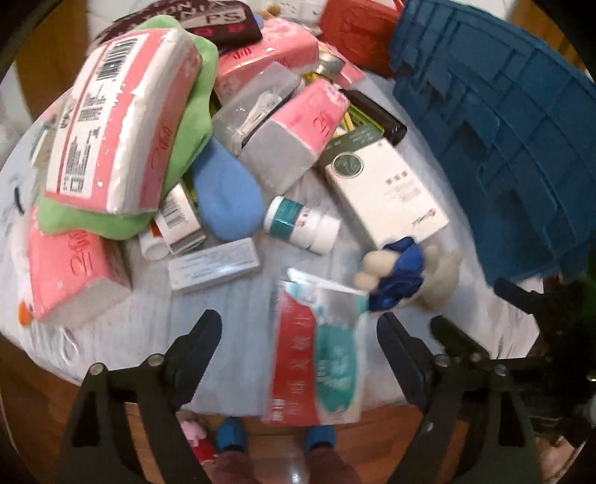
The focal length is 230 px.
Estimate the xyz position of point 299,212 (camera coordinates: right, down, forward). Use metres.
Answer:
(0.003, -0.034, 0.200)

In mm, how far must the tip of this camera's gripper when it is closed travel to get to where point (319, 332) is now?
52

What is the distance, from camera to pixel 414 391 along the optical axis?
6.4 cm

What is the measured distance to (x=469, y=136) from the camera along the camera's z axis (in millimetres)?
262

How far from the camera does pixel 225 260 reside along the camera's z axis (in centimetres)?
18.0

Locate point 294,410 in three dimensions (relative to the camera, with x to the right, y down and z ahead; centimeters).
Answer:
(-0.1, 12.1, 14.4)

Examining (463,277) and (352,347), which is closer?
(352,347)

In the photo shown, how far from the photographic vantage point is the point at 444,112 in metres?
0.308

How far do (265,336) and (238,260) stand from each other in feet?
0.213

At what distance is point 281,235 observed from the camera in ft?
0.668

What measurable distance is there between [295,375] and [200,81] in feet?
0.792

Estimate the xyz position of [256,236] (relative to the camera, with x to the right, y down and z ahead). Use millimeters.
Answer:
(-36, -13, 206)

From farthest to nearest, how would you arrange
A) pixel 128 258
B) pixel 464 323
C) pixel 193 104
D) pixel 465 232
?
pixel 465 232
pixel 464 323
pixel 128 258
pixel 193 104

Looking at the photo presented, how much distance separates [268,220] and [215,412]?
0.559 ft

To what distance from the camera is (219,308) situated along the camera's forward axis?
173 mm

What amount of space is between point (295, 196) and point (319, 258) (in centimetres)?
7.2

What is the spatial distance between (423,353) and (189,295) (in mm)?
168

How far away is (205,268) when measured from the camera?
174 mm

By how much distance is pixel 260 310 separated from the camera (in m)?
0.180

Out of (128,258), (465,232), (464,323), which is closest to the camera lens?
(128,258)

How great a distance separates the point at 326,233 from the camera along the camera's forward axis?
20.1 centimetres

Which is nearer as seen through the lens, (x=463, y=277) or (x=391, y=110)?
(x=463, y=277)

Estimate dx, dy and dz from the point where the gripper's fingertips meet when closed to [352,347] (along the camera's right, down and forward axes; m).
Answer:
(0.046, 0.045, 0.042)

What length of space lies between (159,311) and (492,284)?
0.450m

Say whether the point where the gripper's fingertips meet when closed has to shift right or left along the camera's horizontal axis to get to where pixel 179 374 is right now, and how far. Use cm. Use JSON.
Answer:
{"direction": "left", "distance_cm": 4.1}

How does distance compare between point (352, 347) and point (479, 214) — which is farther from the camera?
point (479, 214)

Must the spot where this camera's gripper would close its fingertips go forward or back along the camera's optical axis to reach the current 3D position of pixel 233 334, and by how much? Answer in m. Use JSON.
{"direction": "forward", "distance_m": 0.037}
